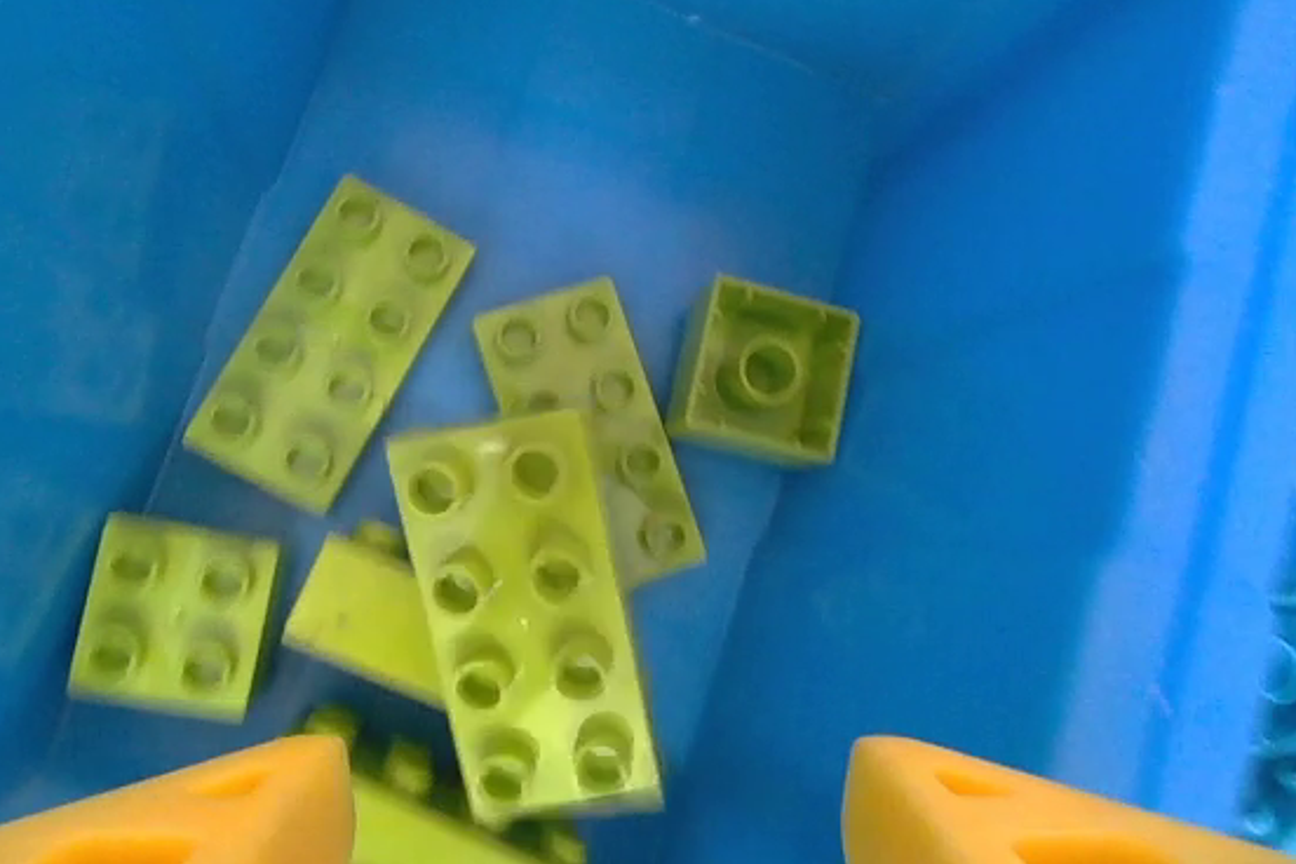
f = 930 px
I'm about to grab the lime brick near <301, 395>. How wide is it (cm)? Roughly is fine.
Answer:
The lime brick near <301, 395>: about 3 cm.
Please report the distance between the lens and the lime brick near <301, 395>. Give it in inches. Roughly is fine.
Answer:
About 7 in from the camera.
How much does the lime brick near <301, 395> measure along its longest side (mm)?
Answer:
It comes to about 64 mm.
